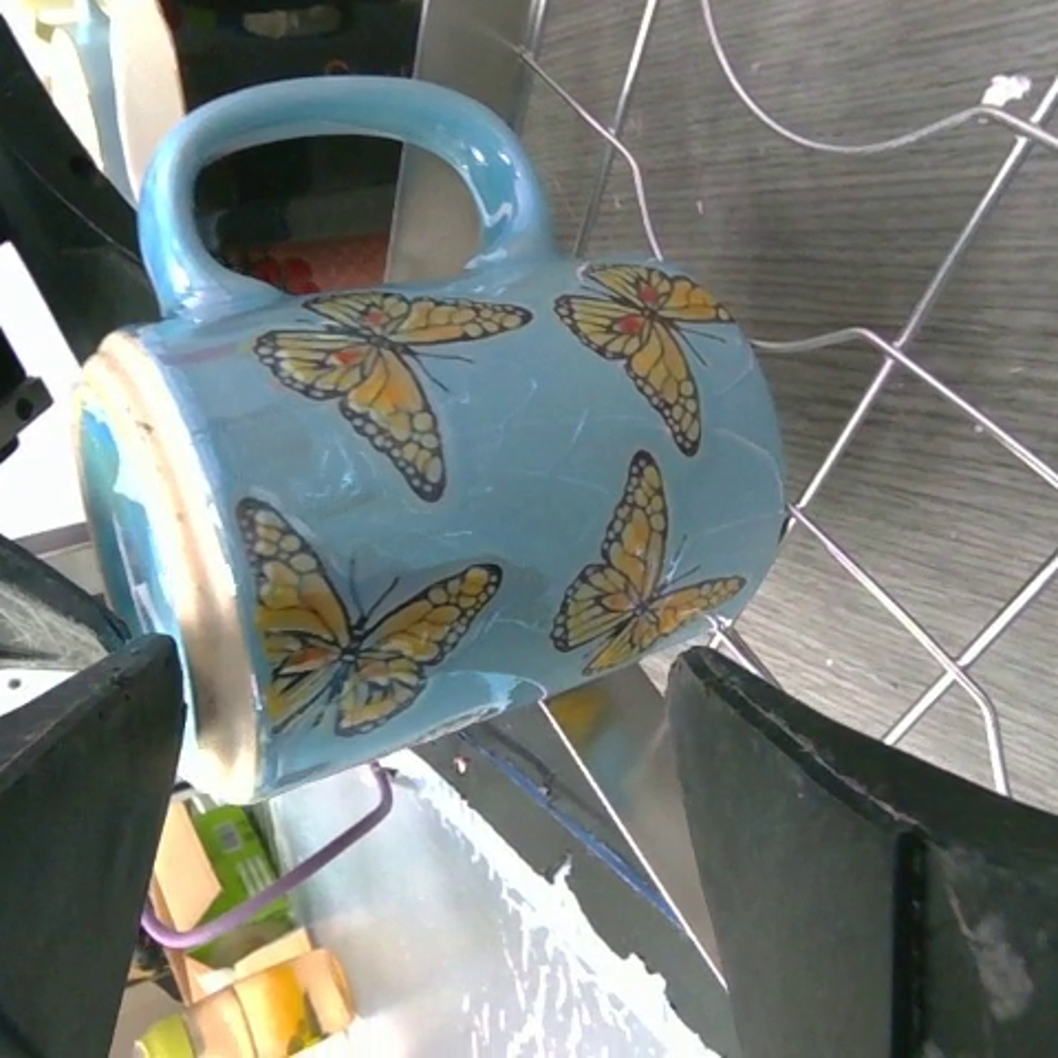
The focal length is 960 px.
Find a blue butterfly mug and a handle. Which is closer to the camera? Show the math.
Blue butterfly mug: at (430, 479), depth ~ 14.4 cm
Handle: at (393, 109), depth ~ 18.8 cm
Comparison: 14.4 < 18.8
Closer to the camera: blue butterfly mug
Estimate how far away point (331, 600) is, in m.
0.137
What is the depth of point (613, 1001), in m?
0.393
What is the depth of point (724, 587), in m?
0.179
